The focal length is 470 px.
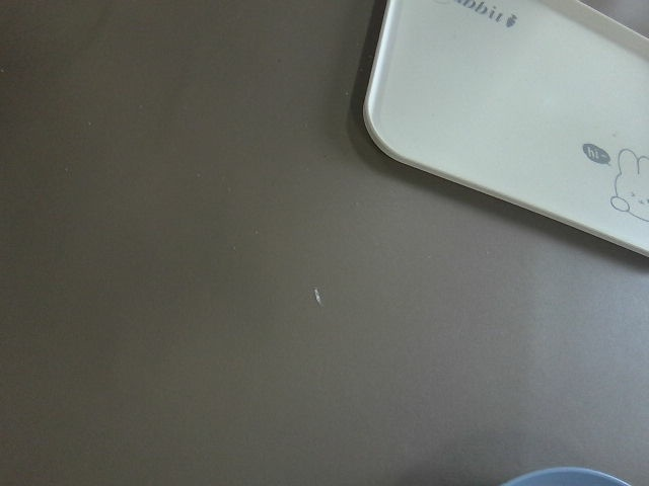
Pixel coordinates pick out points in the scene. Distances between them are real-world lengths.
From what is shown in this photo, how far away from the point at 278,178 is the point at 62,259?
126 millimetres

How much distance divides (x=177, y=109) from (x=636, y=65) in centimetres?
41.8

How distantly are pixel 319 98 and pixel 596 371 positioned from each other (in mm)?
267

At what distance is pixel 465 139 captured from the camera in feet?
1.131

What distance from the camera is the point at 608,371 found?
328mm

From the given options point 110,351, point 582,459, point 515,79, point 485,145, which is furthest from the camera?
point 515,79

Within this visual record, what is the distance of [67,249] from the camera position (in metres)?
0.241

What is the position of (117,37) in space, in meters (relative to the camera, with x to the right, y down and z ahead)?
(-0.125, -0.125, 0.282)

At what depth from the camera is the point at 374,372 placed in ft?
0.900

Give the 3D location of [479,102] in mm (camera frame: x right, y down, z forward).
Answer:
(118, -109, 360)

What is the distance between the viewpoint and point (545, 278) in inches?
13.13

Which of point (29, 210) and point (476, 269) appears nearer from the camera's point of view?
point (29, 210)

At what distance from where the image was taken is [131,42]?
0.285 meters

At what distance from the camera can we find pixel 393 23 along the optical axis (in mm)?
354

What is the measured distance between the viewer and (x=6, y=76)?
25.6cm

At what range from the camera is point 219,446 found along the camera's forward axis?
237 millimetres

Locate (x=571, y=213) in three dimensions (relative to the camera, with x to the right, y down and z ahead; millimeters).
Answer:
(186, -25, 356)

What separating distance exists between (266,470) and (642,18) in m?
0.537

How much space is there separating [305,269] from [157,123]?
0.122 meters

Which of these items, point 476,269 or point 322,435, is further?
point 476,269

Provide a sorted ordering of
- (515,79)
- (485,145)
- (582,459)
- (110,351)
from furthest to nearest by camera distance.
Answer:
(515,79), (485,145), (582,459), (110,351)

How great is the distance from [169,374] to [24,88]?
0.175m

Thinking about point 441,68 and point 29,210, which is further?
point 441,68
